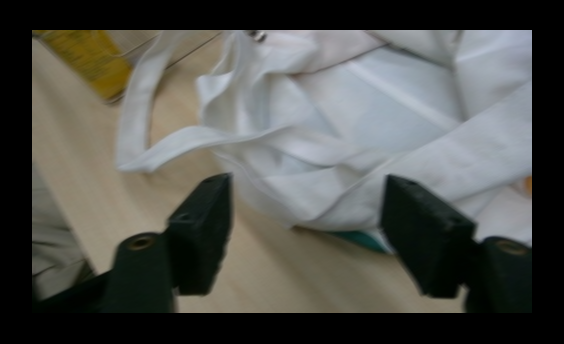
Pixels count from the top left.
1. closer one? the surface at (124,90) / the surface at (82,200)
The surface at (82,200).
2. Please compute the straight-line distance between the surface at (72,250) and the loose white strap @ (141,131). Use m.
Approx. 0.184 metres.
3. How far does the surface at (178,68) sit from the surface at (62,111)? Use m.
Approx. 0.127 metres.
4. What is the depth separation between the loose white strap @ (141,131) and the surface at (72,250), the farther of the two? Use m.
Approx. 0.062 metres.
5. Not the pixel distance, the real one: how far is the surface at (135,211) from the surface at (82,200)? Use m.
Approx. 0.052 metres.
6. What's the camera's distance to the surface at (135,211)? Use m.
Approx. 0.203 metres.
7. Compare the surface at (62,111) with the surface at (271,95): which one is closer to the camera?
The surface at (271,95).
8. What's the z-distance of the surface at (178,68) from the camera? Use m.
Approx. 0.276 metres.
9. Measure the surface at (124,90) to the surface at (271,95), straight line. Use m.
Approx. 0.153 metres.
